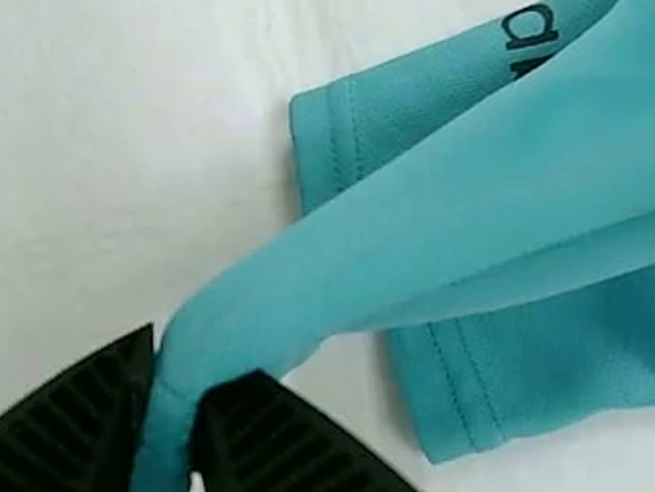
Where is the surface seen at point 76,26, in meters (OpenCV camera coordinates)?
(-0.089, -0.078, 0.302)

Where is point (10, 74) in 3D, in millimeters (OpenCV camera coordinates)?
(-116, -63, 310)

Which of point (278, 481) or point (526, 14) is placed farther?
point (526, 14)

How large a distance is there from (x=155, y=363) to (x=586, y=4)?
0.505ft

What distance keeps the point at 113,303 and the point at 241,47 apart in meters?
0.09

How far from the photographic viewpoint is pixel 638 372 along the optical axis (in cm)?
21.6

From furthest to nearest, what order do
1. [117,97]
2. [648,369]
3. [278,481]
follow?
[117,97] > [648,369] > [278,481]

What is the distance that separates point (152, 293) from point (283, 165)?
5.9 cm

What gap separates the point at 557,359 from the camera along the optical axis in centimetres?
22.1

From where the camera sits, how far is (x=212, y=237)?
0.27m

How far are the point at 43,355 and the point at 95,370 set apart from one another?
17.9cm

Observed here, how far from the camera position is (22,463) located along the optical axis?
9.9cm

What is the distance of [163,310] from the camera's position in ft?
0.90

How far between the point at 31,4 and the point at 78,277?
0.346 ft

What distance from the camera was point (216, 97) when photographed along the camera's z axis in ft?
0.91

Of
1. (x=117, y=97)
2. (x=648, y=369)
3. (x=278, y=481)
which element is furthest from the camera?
(x=117, y=97)

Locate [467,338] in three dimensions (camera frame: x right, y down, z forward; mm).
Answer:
(35, 23, 228)

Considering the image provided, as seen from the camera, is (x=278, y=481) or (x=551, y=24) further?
(x=551, y=24)

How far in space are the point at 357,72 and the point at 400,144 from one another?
27 mm

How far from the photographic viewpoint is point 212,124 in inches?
10.85

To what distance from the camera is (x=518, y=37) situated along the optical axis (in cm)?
23.0

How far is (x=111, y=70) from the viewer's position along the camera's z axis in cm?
29.3

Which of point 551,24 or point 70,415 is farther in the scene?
point 551,24
